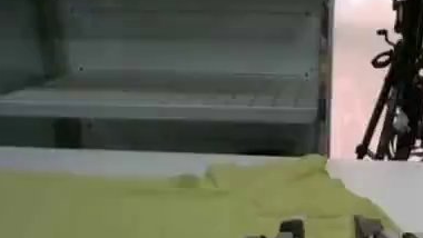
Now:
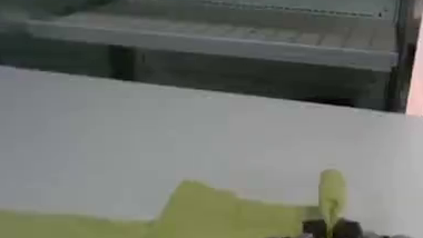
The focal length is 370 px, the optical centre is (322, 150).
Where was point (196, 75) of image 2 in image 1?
[142, 138]
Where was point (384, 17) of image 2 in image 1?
[310, 76]
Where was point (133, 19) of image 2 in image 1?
[78, 92]
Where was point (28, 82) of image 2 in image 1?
out of view
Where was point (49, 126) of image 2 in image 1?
[16, 188]
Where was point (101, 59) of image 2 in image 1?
[46, 130]
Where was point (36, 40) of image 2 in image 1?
out of view
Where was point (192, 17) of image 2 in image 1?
[135, 87]
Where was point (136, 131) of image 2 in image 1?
[90, 186]
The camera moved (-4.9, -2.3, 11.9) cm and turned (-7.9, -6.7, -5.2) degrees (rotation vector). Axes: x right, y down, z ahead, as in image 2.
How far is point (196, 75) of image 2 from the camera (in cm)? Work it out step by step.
Same point in image 1: (142, 138)
Lens distortion: small
Corrected for the turn = (142, 138) rotated by (7.9, 6.7, 5.2) degrees = (194, 74)
Disparity in x = 194 − 196 = -2 px, too small to triangulate
Depth ≈ 124.2 cm
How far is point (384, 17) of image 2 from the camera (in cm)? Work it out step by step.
Same point in image 1: (310, 76)
Lens distortion: small
Corrected for the turn = (310, 76) rotated by (7.9, 6.7, 5.2) degrees = (363, 22)
Disparity in x = 363 − 384 = -21 px
Pixels from centre = 363 − 322 = 41 px
Depth = (focal length × move right − pixels from centre × move ahead) ÷ disparity = (370 × (-4.9) − 41 × 11.9) ÷ (-21) = (-1813 − 487.9) ÷ (-21) = -2300.9 ÷ (-21) = 109.6 cm
